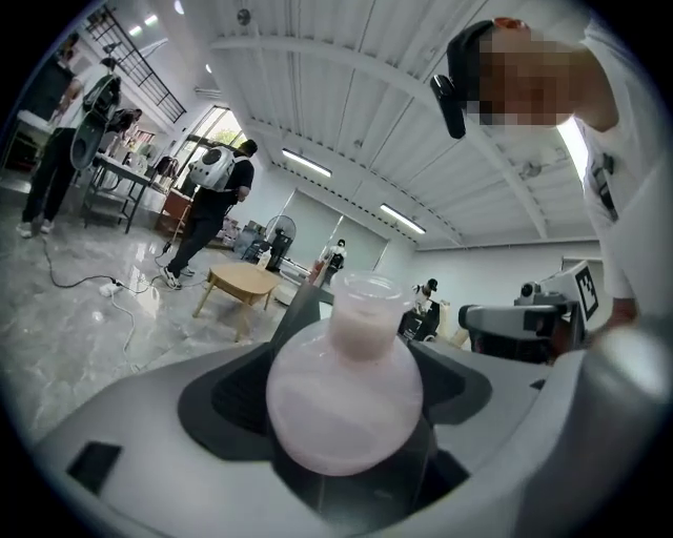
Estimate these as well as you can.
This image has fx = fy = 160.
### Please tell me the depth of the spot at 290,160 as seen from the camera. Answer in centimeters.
368.9 cm

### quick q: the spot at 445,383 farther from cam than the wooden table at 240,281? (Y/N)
N

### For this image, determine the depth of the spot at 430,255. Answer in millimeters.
4363 mm

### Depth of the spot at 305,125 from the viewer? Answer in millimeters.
2262 mm

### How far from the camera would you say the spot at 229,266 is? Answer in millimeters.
1304 mm

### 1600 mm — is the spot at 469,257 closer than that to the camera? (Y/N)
N

